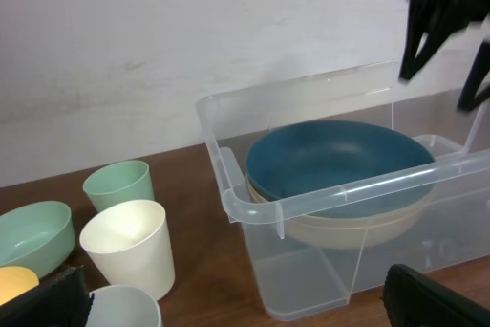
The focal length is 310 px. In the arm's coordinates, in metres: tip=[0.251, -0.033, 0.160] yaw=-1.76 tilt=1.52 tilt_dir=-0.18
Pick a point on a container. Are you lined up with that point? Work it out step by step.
Container: pixel (481, 219)
Going straight down, the gripper lands: below the picture
Offset right in the picture ≈ 0.191 m
Offset up in the picture ≈ 0.141 m
Picture right, in the arm's axes = (cos(yaw), sin(yaw)) = (cos(-1.76), sin(-1.76)) = (-0.188, -0.982)
Picture up, in the arm's axes = (-sin(yaw), cos(yaw)) = (0.982, -0.188)
Move = offset right × picture right + offset up × picture up = 0.191 × (-0.188, -0.982) + 0.141 × (0.982, -0.188) = (0.103, -0.214) m
Target = tip + move = (0.251, -0.033) + (0.103, -0.214) = (0.354, -0.247) m
Distance to move = √(0.103² + (-0.214)²) = 0.237 m
Lined up (within 0.02 m)? 0.237 ≥ 0.02, so no
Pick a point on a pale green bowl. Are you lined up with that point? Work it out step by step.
Pale green bowl: pixel (27, 239)
Going straight down, the gripper lands: below the picture
Offset right in the picture ≈ -0.314 m
Offset up in the picture ≈ 0.250 m
Picture right, in the arm's axes = (cos(yaw), sin(yaw)) = (cos(-1.76), sin(-1.76)) = (-0.188, -0.982)
Picture up, in the arm's axes = (-sin(yaw), cos(yaw)) = (0.982, -0.188)
Move = offset right × picture right + offset up × picture up = -0.314 × (-0.188, -0.982) + 0.250 × (0.982, -0.188) = (0.305, 0.261) m
Target = tip + move = (0.251, -0.033) + (0.305, 0.261) = (0.556, 0.228) m
Distance to move = √(0.305² + 0.261²) = 0.401 m
Lined up (within 0.02 m)? 0.401 ≥ 0.02, so no
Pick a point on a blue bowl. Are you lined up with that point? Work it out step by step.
Blue bowl: pixel (320, 154)
Going straight down, the gripper lands: below the picture
Offset right in the picture ≈ 0.093 m
Offset up in the picture ≈ 0.320 m
Picture right, in the arm's axes = (cos(yaw), sin(yaw)) = (cos(-1.76), sin(-1.76)) = (-0.188, -0.982)
Picture up, in the arm's axes = (-sin(yaw), cos(yaw)) = (0.982, -0.188)
Move = offset right × picture right + offset up × picture up = 0.093 × (-0.188, -0.982) + 0.320 × (0.982, -0.188) = (0.297, -0.151) m
Target = tip + move = (0.251, -0.033) + (0.297, -0.151) = (0.548, -0.184) m
Distance to move = √(0.297² + (-0.151)²) = 0.333 m
Lined up (within 0.02 m)? 0.333 ≥ 0.02, so no
